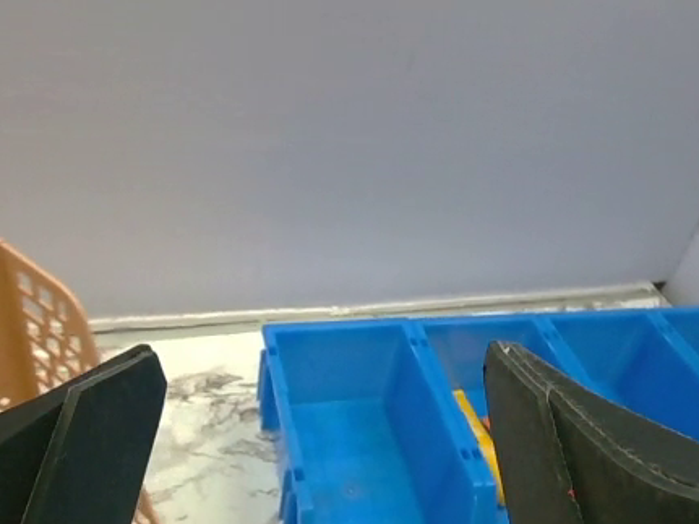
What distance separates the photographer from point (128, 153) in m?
0.634

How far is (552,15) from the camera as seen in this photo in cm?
67.6

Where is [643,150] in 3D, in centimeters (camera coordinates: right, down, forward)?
(38.6, -14.7, 83.4)

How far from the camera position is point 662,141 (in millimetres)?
835

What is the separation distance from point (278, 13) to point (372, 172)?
0.686 feet

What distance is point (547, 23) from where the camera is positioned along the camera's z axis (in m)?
0.680

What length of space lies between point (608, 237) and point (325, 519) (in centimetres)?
59.1

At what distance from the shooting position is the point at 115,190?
654mm

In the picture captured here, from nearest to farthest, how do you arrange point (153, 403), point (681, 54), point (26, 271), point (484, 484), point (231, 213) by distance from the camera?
point (153, 403) → point (26, 271) → point (484, 484) → point (231, 213) → point (681, 54)

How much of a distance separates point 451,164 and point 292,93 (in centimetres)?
21.7

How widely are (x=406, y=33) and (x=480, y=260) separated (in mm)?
343

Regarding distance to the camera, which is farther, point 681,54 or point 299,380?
point 681,54

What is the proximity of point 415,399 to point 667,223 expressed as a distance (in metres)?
0.550

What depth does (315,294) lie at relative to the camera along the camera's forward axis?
0.819m

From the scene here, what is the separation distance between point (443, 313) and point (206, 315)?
12.58 inches

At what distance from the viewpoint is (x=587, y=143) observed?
0.798 meters

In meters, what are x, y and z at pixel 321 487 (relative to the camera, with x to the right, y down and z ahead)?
(-0.026, 0.216, 0.604)

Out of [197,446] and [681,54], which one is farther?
[681,54]

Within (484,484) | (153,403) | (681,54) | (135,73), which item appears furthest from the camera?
(681,54)

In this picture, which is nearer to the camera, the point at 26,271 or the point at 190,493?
the point at 26,271

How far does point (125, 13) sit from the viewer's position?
21.95 inches

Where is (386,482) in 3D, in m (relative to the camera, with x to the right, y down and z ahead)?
(0.037, 0.217, 0.620)

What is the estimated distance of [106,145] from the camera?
24.53 inches
